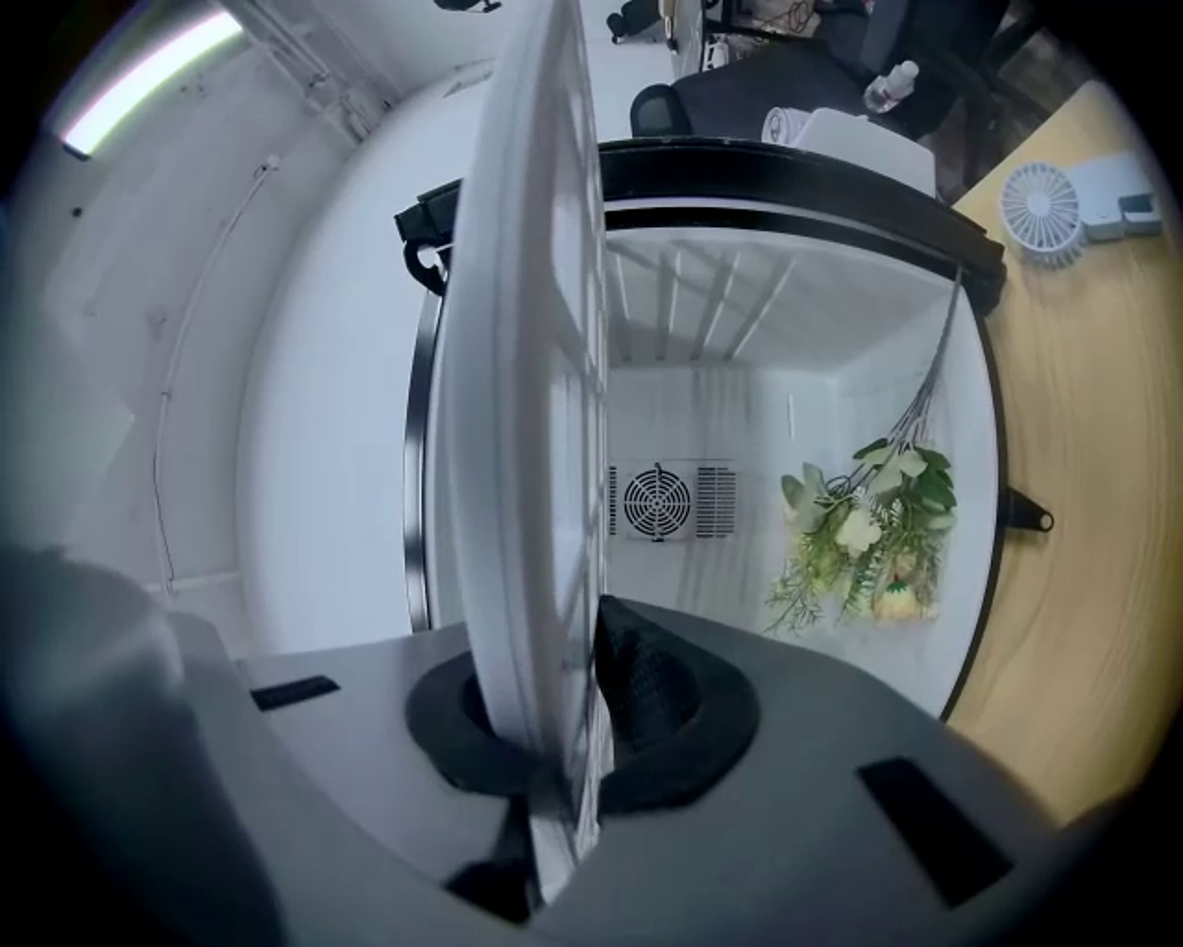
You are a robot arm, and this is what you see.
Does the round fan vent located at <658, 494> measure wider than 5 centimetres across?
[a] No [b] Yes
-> b
